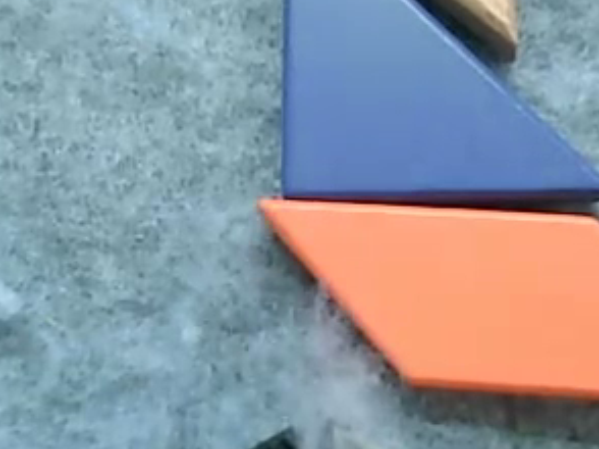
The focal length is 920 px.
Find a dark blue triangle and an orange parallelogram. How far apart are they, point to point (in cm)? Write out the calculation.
Dark blue triangle: pixel (392, 98), depth ≈ 13.0 cm
Orange parallelogram: pixel (512, 307), depth ≈ 12.5 cm
Difference in the image plane ≈ 3.4 cm
Depth difference = 13.0 − 12.5 = 0.5 cm
Total distance = √(difference in the image plane² + depth difference²) = √(3.4² + 0.5²) = 3.4 cm
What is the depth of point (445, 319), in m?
0.126
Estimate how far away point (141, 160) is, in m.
0.140
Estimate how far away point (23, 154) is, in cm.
14.1
